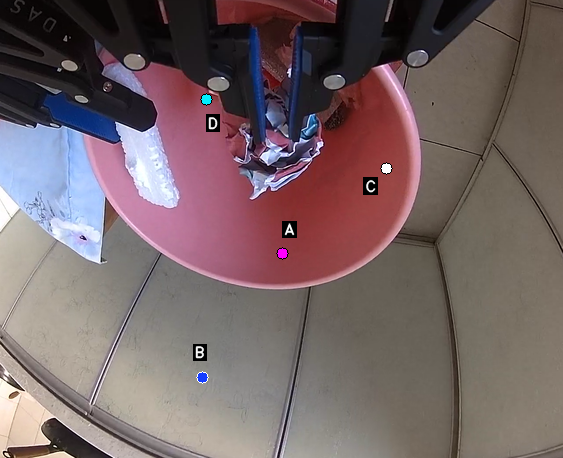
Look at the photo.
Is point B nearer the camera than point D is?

no

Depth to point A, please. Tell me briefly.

Point A sits about 23.9 cm away.

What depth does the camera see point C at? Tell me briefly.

About 16.0 cm.

